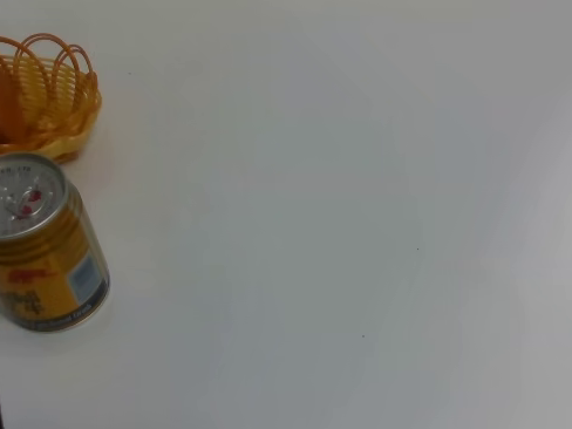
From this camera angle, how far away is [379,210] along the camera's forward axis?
1.535 feet

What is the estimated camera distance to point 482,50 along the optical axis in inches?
22.38

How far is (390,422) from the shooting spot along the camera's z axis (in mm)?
374

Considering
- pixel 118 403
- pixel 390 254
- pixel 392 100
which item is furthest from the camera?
pixel 392 100

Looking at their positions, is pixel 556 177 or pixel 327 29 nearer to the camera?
pixel 556 177

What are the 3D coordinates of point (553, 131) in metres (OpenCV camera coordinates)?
(0.191, -0.059, 0.512)

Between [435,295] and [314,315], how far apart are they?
0.074 metres

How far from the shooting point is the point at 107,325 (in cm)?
41.2

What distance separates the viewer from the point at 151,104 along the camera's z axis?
53.2cm

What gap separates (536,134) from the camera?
1.674ft

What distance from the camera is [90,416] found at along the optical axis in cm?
37.7

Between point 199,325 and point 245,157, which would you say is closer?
point 199,325

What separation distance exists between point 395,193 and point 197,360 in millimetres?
176

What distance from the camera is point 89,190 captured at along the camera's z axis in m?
0.479

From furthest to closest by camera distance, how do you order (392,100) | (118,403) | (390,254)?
1. (392,100)
2. (390,254)
3. (118,403)

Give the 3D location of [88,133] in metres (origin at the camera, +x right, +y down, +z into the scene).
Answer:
(-0.131, -0.054, 0.472)

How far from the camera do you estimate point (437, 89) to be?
0.541 m

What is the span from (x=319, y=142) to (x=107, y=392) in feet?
0.747

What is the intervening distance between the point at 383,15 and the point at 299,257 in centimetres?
25.6

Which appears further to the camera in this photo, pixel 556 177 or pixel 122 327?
pixel 556 177

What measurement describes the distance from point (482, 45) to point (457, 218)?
0.181m

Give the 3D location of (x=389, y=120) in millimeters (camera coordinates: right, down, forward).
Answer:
(76, -69, 521)

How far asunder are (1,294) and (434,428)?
24.1 cm
